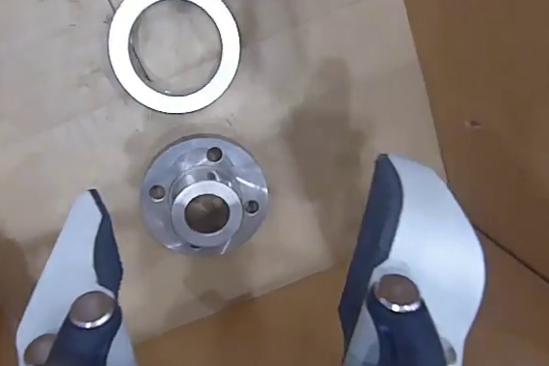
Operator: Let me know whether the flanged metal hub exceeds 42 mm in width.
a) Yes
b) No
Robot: a) Yes
